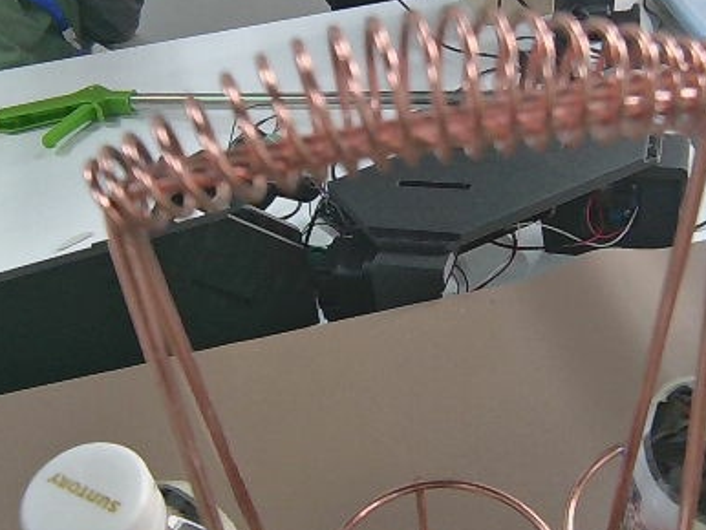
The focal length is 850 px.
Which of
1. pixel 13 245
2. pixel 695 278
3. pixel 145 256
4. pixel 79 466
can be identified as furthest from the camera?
pixel 13 245

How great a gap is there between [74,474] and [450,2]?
99.4 centimetres

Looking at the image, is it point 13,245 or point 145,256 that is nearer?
point 145,256

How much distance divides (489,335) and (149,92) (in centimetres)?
65.3

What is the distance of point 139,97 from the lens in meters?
0.973

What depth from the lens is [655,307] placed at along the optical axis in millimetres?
513

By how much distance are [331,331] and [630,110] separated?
1.398 feet

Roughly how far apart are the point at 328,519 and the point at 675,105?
359 mm

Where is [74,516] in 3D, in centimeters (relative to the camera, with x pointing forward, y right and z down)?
(19.9, -6.3, 5.7)

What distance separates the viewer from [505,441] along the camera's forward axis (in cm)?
45.8

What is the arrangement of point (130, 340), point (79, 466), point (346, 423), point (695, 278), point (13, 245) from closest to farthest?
point (79, 466) < point (346, 423) < point (695, 278) < point (130, 340) < point (13, 245)

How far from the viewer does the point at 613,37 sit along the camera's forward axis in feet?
0.384

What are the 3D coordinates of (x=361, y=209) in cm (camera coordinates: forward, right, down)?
(59.0, 0.6, -3.9)

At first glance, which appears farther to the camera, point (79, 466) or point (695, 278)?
point (695, 278)

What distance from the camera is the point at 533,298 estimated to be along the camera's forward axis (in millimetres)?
536

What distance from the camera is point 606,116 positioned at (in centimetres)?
11.7

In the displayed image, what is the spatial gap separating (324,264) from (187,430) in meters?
0.470

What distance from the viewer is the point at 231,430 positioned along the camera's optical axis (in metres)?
0.488

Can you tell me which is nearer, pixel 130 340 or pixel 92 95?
pixel 130 340

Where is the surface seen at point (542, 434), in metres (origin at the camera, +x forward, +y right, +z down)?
(0.458, 0.103, 0.092)

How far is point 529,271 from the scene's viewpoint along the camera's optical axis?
0.687 metres

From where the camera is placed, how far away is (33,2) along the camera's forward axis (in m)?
1.206

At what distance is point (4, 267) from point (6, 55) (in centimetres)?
51.6
